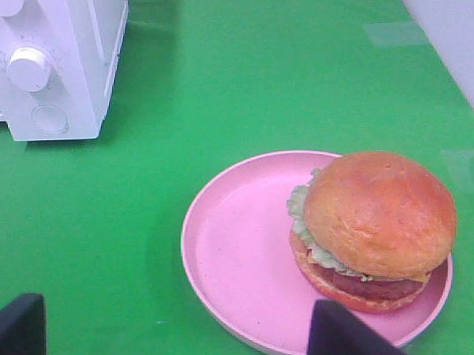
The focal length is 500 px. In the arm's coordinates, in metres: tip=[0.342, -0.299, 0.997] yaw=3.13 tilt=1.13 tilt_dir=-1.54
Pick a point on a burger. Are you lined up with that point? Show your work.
Burger: pixel (372, 229)
Where the gripper would land, going straight down: below the picture
Error right in the picture ≈ 0.120 m
Error up in the picture ≈ 0.155 m
Picture right, in the arm's axes = (cos(yaw), sin(yaw)) = (cos(3.13), sin(3.13)) = (-1.000, 0.012)
Picture up, in the arm's axes = (-sin(yaw), cos(yaw)) = (-0.012, -1.000)
Move = error right × picture right + error up × picture up = 0.120 × (-1.000, 0.012) + 0.155 × (-0.012, -1.000) = (-0.122, -0.154) m
New position = tip + move = (0.342, -0.299) + (-0.122, -0.154) = (0.220, -0.453) m
Distance to move = √((-0.122)² + (-0.154)²) = 0.196 m
Lined up (within 0.02 m)? 0.196 ≥ 0.02, so no
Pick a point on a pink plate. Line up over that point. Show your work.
Pink plate: pixel (246, 254)
Where the gripper would land, going straight down: below the picture
Error right in the picture ≈ 0.046 m
Error up in the picture ≈ 0.203 m
Picture right, in the arm's axes = (cos(yaw), sin(yaw)) = (cos(3.13), sin(3.13)) = (-1.000, 0.012)
Picture up, in the arm's axes = (-sin(yaw), cos(yaw)) = (-0.012, -1.000)
Move = error right × picture right + error up × picture up = 0.046 × (-1.000, 0.012) + 0.203 × (-0.012, -1.000) = (-0.048, -0.202) m
New position = tip + move = (0.342, -0.299) + (-0.048, -0.202) = (0.294, -0.501) m
Distance to move = √((-0.048)² + (-0.202)²) = 0.208 m
Already lined up (within 0.02 m)? 0.208 ≥ 0.02, so no
